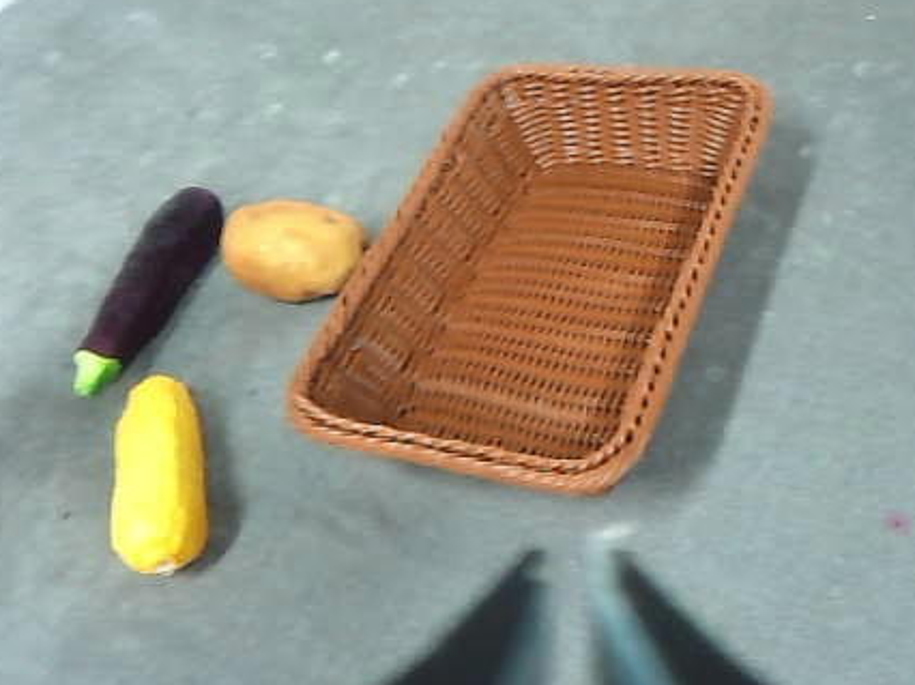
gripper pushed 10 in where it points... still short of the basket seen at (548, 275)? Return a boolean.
true
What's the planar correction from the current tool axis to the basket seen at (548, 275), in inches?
left 0.8; down 3.0
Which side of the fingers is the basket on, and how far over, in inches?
left 0.8
